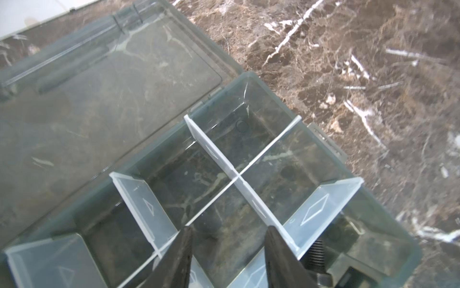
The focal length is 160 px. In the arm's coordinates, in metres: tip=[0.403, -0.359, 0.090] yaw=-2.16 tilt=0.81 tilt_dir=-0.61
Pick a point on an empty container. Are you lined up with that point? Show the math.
Empty container: at (231, 239)
Spot straight below the gripper: (226, 222)
Error right in the picture ≈ 0.006 m
Error up in the picture ≈ -0.014 m
Picture right, in the arm's axes = (cos(yaw), sin(yaw)) = (cos(-2.16), sin(-2.16)) = (-0.556, -0.831)
Picture up, in the arm's axes = (-sin(yaw), cos(yaw)) = (0.831, -0.556)
Move = error right * picture right + error up * picture up = 0.006 * (-0.556, -0.831) + (-0.014) * (0.831, -0.556) = (-0.015, 0.003) m
New position = tip + move = (0.403, -0.359) + (-0.015, 0.003) = (0.388, -0.356) m
Length of the move = sqrt((-0.015)^2 + 0.003^2) = 0.015 m
Lined up (within 0.02 m)? 0.015 < 0.02, so yes
